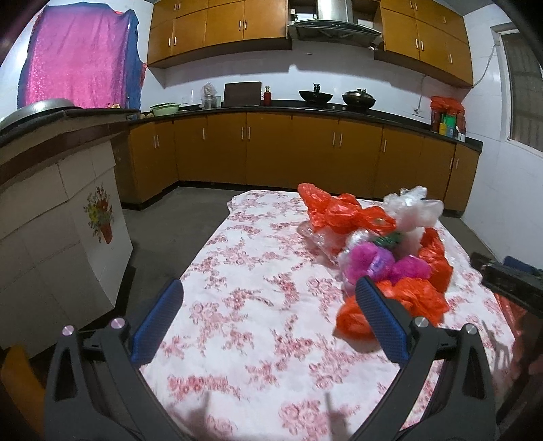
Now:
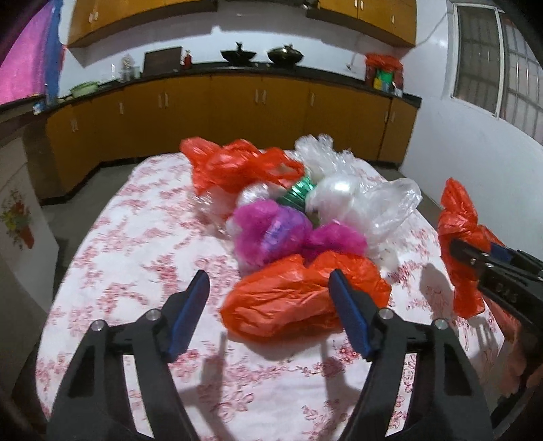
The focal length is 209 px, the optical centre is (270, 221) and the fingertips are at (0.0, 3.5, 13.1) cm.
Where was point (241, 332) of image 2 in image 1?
[346, 330]
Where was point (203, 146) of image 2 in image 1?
[318, 193]
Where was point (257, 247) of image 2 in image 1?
[366, 272]
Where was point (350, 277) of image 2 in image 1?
[418, 296]
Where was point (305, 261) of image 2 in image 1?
[392, 284]
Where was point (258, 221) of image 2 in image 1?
[368, 255]
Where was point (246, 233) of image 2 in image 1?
[357, 263]
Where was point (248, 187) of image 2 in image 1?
[355, 231]
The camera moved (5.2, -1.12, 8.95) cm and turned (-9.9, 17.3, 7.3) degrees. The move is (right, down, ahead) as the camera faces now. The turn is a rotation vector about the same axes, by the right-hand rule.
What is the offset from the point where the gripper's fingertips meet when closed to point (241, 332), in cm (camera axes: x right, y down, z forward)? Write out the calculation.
Match in image 1: (346, 330)
Lens distortion: too large to triangulate
Depth by eye ≈ 14.5 cm
Right of the camera ≈ -2.3 cm
Down from the camera ≈ 8.7 cm
Offset = (right, down, depth) - fingertips = (-2.3, 8.7, 14.5) - (0.0, 3.5, 13.1) = (-2.3, 5.2, 1.4) cm
Would the fingertips close on that exact spot? no
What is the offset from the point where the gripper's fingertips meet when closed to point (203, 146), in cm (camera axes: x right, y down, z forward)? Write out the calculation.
Match in image 1: (318, 193)
Lens distortion: too large to triangulate
Depth by eye ≈ 24.9 cm
Right of the camera ≈ -8.7 cm
Down from the camera ≈ -9.8 cm
Offset = (right, down, depth) - fingertips = (-8.7, -9.8, 24.9) - (0.0, 3.5, 13.1) = (-8.7, -13.3, 11.8) cm
Would the fingertips close on that exact spot? no
